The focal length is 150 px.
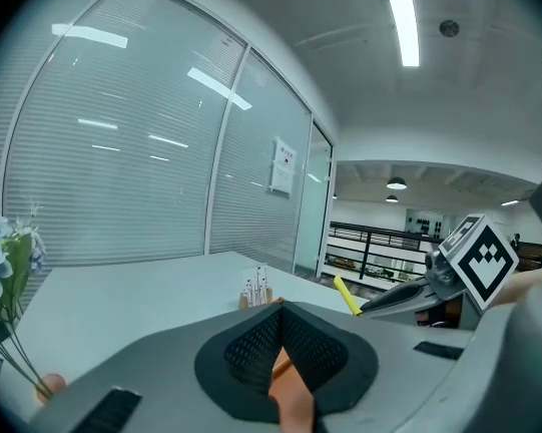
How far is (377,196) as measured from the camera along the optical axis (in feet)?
13.245

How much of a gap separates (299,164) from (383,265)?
8.340 ft

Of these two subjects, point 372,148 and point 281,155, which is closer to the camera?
point 281,155

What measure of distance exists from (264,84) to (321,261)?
101.39 inches

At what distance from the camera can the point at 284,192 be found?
148.0 centimetres

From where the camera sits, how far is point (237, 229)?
1106 mm

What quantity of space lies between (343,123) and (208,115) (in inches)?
108.01

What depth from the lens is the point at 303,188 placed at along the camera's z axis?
173.8cm

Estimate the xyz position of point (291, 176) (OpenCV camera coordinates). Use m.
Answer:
(0.203, -0.410, 1.524)

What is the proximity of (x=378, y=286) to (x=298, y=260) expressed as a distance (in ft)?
4.985

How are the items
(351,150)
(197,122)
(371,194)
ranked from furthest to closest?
(371,194) → (351,150) → (197,122)

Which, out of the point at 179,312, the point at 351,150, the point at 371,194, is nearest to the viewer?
the point at 179,312

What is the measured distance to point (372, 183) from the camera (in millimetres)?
4146

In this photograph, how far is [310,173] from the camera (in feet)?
6.535

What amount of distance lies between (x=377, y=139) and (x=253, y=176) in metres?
2.413

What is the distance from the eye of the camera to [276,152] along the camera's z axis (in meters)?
1.317

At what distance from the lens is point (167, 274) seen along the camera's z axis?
0.562 metres

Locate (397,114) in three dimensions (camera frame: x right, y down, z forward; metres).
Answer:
(2.192, -1.872, 1.889)

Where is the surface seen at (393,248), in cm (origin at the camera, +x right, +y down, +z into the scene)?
(236.3, 59.8, 236.0)

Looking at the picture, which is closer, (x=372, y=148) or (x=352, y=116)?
(x=372, y=148)

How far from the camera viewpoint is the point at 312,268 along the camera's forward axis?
239.9cm

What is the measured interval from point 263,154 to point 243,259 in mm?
844
